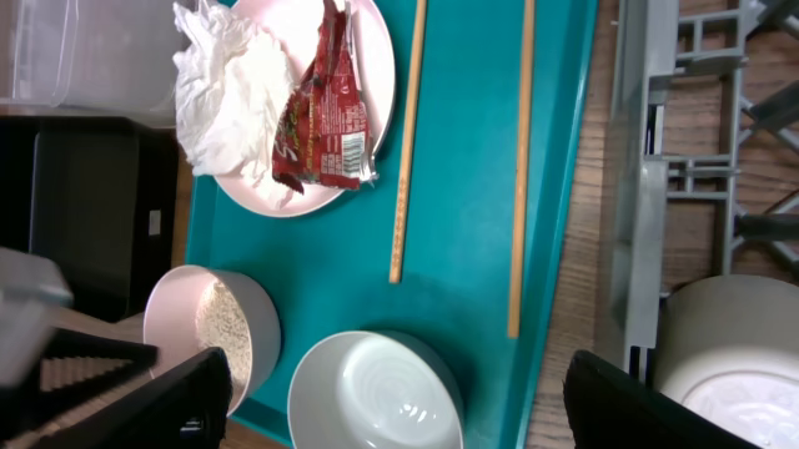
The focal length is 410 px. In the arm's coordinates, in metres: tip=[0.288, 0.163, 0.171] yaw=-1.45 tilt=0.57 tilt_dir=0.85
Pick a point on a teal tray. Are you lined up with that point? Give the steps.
Teal tray: at (315, 256)
Spot straight below the gripper: (505, 275)
Gap right in the image ≈ -0.145 m
Gap up in the image ≈ 0.006 m
Image right, in the arm's axes = (cos(yaw), sin(yaw)) = (cos(-1.45), sin(-1.45)) = (0.121, -0.993)
Image up, in the arm's axes = (-sin(yaw), cos(yaw)) = (0.993, 0.121)
Move = gap right × image right + gap up × image up = -0.145 × (0.121, -0.993) + 0.006 × (0.993, 0.121) = (-0.012, 0.145) m
Goal = tip + move = (0.288, 0.163) + (-0.012, 0.145) = (0.276, 0.308) m
Distance to move = √((-0.012)² + 0.145²) = 0.145 m
Lined up (within 0.02 m)? 0.145 ≥ 0.02, so no
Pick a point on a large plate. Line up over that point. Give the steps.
Large plate: at (290, 18)
Spot straight below the gripper: (505, 275)
Gap right in the image ≈ -0.167 m
Gap up in the image ≈ 0.194 m
Image right, in the arm's axes = (cos(yaw), sin(yaw)) = (cos(-1.45), sin(-1.45)) = (0.121, -0.993)
Image up, in the arm's axes = (-sin(yaw), cos(yaw)) = (0.993, 0.121)
Move = gap right × image right + gap up × image up = -0.167 × (0.121, -0.993) + 0.194 × (0.993, 0.121) = (0.172, 0.189) m
Goal = tip + move = (0.288, 0.163) + (0.172, 0.189) = (0.460, 0.352) m
Distance to move = √(0.172² + 0.189²) = 0.256 m
Already lined up (within 0.02 m)? 0.256 ≥ 0.02, so no
